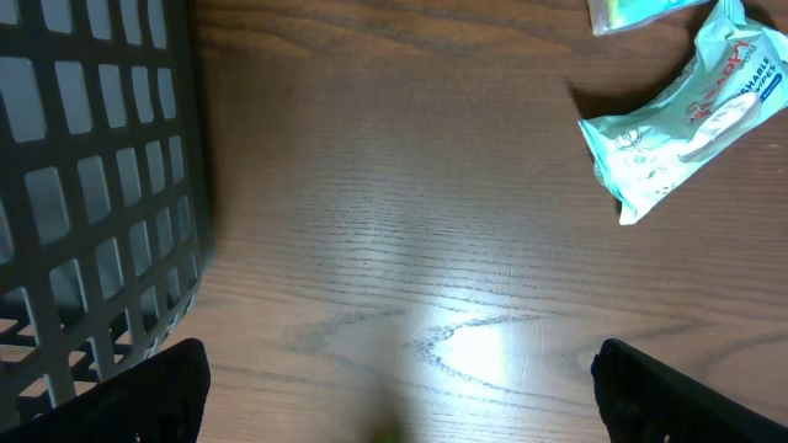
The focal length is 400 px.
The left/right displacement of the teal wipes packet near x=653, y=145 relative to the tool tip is 13.9 cm to the right.
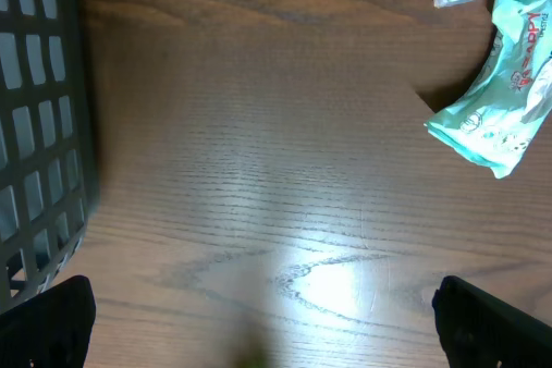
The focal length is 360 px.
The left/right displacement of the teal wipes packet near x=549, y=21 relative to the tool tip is 16.3 cm to the right.
